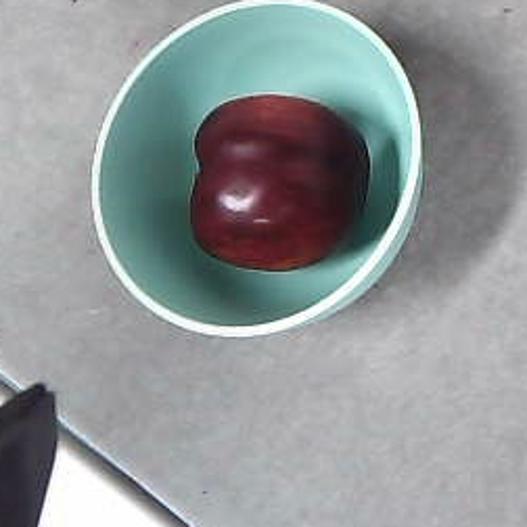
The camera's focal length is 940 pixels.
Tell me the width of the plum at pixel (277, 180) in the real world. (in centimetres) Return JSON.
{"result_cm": 6.0}
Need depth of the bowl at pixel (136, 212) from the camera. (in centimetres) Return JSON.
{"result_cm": 34.7}
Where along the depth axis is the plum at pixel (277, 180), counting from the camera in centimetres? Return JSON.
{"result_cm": 31.2}
